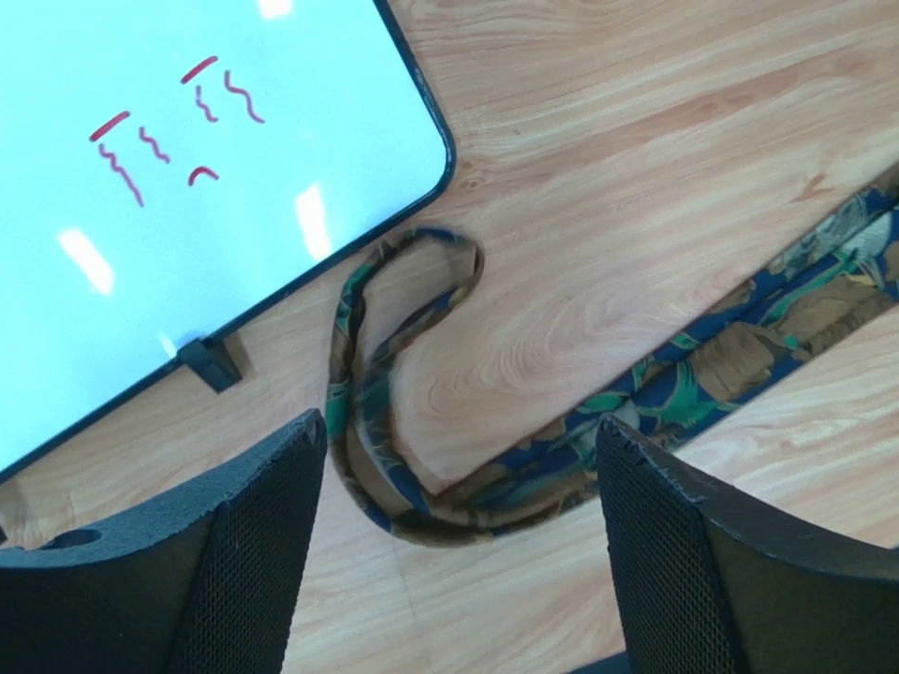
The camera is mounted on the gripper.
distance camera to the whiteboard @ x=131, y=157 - 26.1 cm
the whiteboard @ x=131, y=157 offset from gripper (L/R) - left: 14.4 cm
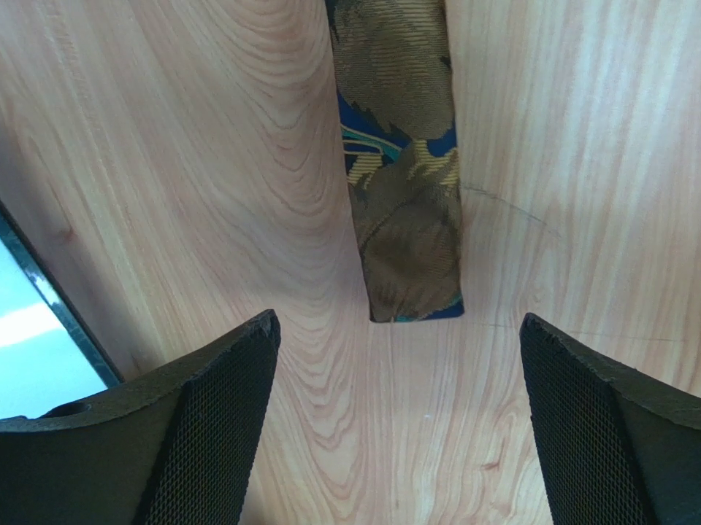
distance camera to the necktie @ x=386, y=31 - 11.7 cm
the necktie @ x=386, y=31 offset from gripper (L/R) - left: 0.3 cm
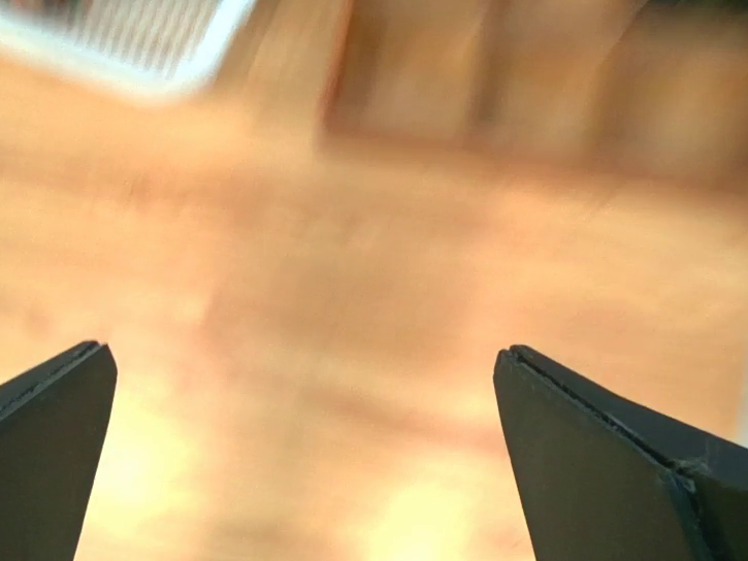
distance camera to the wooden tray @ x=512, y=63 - 43.9 cm
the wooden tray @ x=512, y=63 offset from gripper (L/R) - right: 13.8 cm
